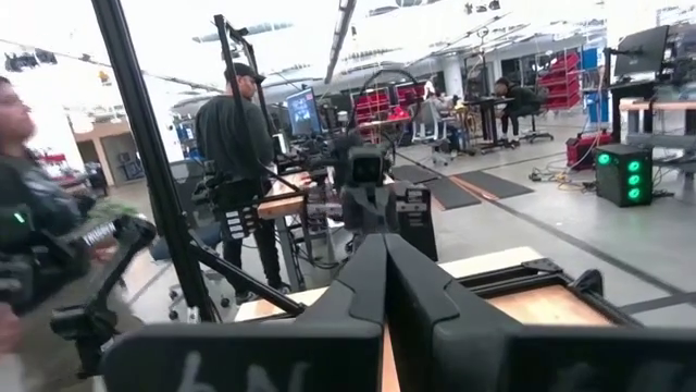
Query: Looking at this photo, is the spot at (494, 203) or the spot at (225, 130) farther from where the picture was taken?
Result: the spot at (494, 203)
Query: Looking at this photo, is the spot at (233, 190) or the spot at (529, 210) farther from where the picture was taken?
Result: the spot at (529, 210)
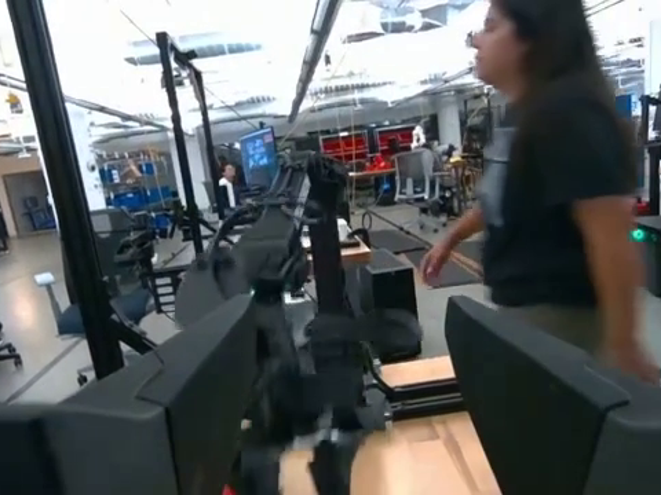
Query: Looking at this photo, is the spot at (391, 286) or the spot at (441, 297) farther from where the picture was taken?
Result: the spot at (441, 297)
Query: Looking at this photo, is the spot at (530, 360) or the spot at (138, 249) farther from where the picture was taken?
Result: the spot at (138, 249)
